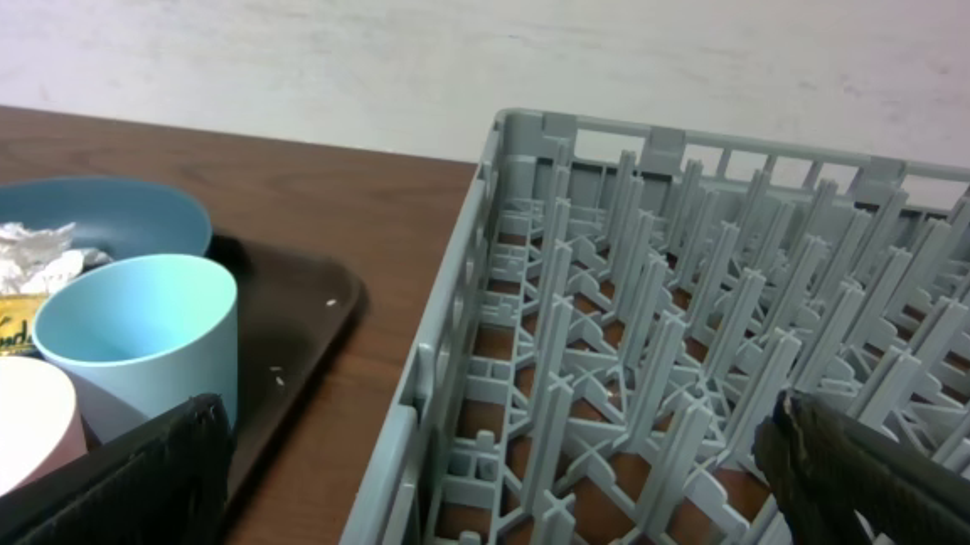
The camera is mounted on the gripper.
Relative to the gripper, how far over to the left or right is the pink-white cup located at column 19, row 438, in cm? 17.7 left
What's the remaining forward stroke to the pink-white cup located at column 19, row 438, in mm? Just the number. 82
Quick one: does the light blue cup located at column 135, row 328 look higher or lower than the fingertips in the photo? higher
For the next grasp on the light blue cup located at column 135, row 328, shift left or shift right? left
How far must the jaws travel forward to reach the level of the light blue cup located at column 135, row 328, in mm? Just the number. 148
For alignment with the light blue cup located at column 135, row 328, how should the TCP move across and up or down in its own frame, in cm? 17.2 left / 7.8 down
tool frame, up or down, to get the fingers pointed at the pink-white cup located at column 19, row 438 down
